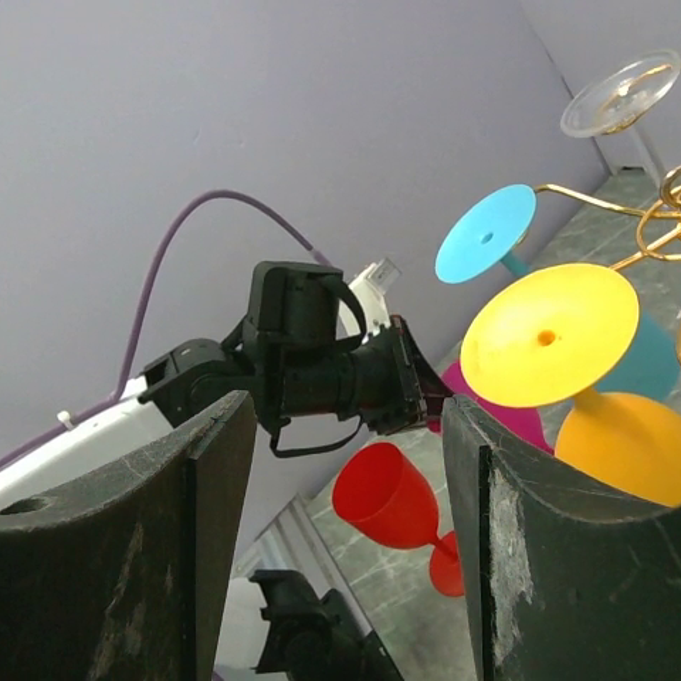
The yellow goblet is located 107 mm from the end effector's fingertips.
